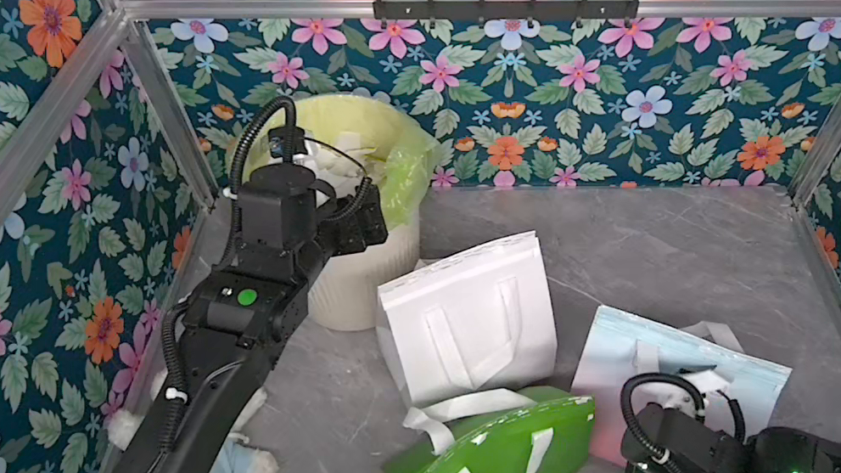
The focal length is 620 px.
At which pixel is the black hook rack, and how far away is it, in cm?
(429, 10), 93.5 cm
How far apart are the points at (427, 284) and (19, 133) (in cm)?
52.6
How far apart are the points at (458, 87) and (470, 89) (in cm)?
2.1
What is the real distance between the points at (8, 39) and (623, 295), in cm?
95.2
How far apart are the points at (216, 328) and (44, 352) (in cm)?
49.7
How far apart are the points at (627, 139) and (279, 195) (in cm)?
81.5
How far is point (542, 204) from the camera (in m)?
1.221
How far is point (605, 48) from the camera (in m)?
1.034
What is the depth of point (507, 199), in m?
1.232
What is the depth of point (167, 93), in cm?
106.9
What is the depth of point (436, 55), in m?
1.043
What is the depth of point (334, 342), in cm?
101.9
